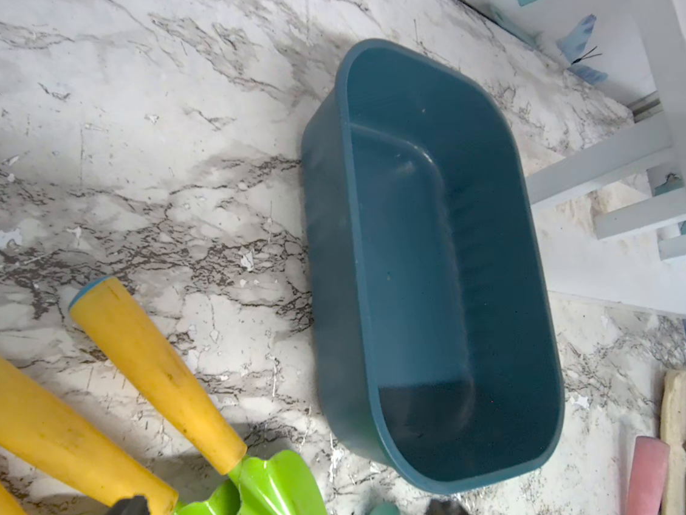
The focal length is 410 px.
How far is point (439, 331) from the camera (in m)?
0.310
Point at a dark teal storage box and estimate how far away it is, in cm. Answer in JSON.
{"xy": [440, 385], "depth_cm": 29.9}
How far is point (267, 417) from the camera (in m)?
0.233
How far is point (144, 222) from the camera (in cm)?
22.1
